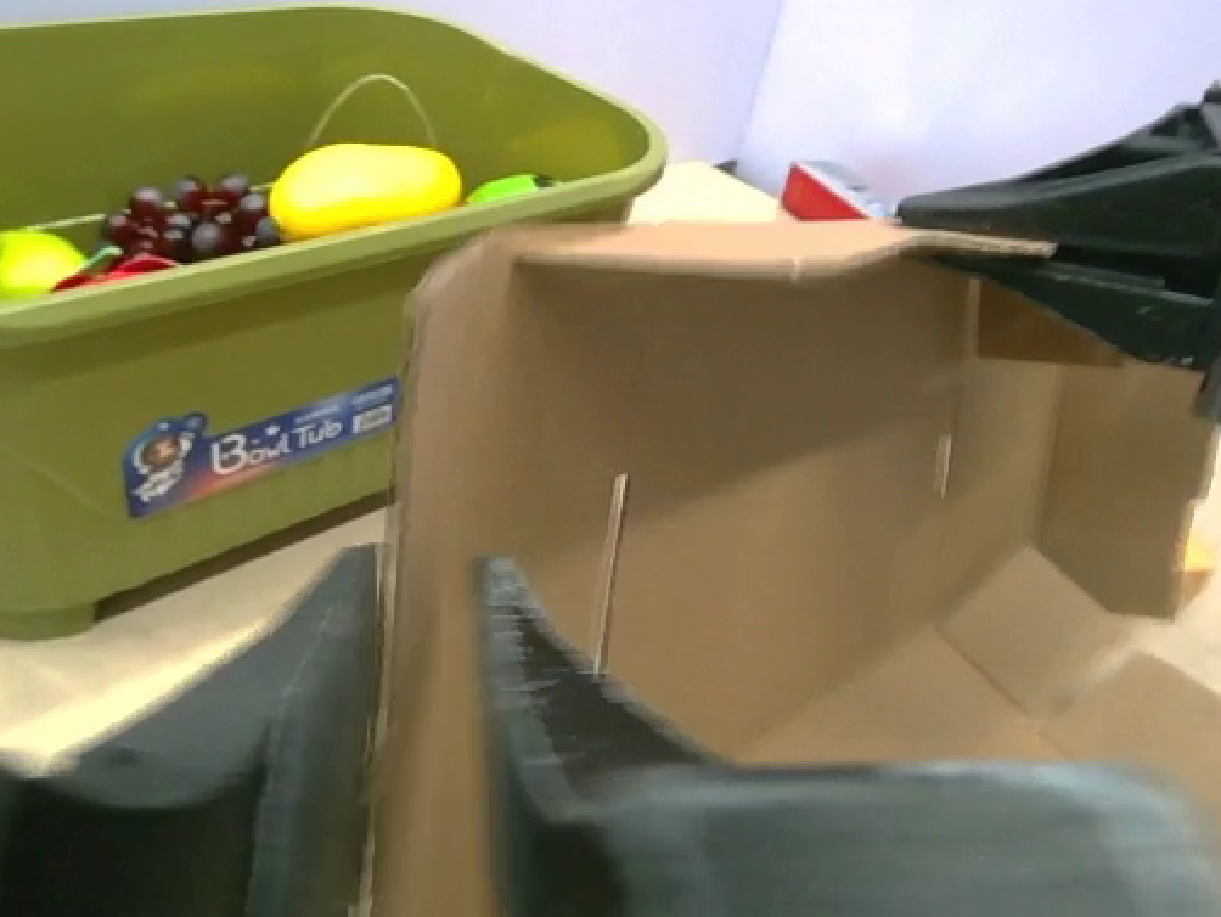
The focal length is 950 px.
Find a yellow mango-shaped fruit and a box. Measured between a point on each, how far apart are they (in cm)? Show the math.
Yellow mango-shaped fruit: pixel (344, 186), depth ≈ 49.5 cm
Box: pixel (62, 448), depth ≈ 31.6 cm
Difference across the image ≈ 14.9 cm
Depth difference = 49.5 − 31.6 = 17.9 cm
Total distance = √(difference across the image² + depth difference²) = √(14.9² + 17.9²) = 23.3 cm
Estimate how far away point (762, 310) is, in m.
0.267
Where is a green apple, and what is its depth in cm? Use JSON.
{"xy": [18, 263], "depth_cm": 44.0}
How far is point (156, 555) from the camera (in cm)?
37.5
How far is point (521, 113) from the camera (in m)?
0.530
